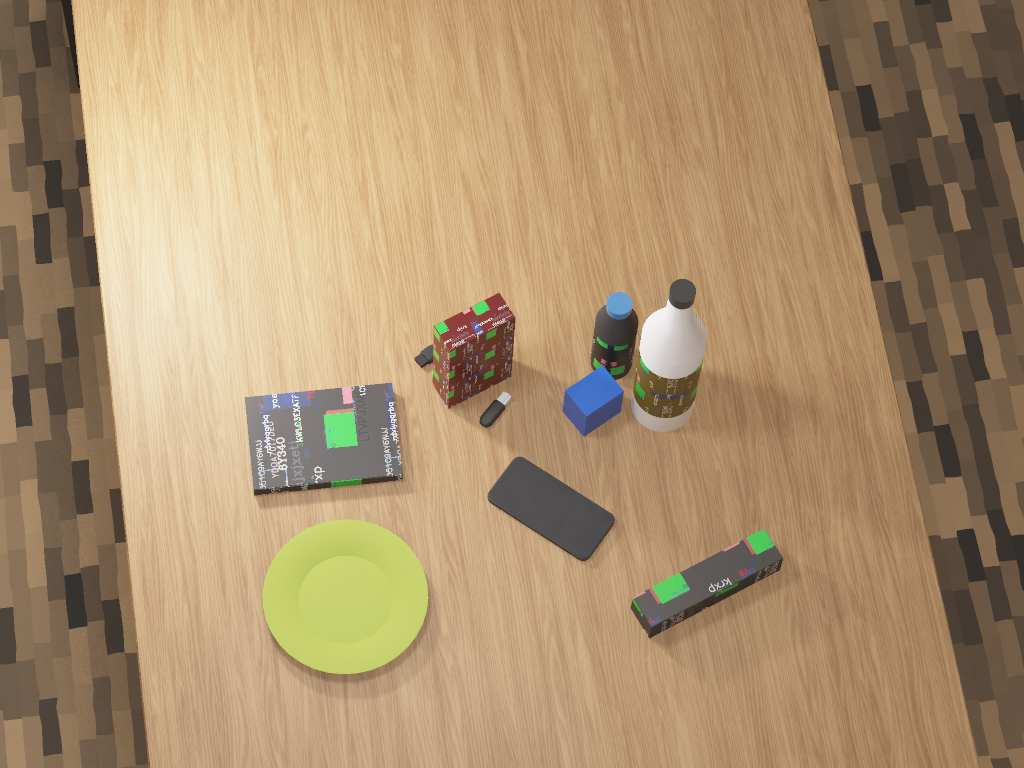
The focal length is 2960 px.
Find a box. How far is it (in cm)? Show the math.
Location: (706, 583)
Opposite edges: (638, 619), (775, 547)
Apparent size = sqrt((775 - 638)**2 + (619 - 547)**2) = 155 px
True size ~ 18.5 cm
Distance = focal length * true size / apparent size = 2960 * 18.5 / 155 = 353.3 cm
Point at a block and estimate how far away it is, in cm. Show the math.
Location: (593, 401)
Opposite edges: (568, 417), (617, 384)
Apparent size = sqrt((617 - 568)**2 + (417 - 384)**2) = 59 px
True size ~ 7.4 cm
Distance = focal length * true size / apparent size = 2960 * 7.4 / 59 = 371.3 cm
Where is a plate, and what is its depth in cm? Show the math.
Location: (345, 596)
Opposite edges: (263, 596), (427, 596)
Apparent size = 427 - 263 = 164 px
True size ~ 19.1 cm
Distance = focal length * true size / apparent size = 2960 * 19.1 / 164 = 344.7 cm
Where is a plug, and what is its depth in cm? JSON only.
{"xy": [425, 356], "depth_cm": 359.6}
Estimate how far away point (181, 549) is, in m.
3.490
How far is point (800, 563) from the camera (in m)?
3.508
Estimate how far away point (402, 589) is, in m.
3.468
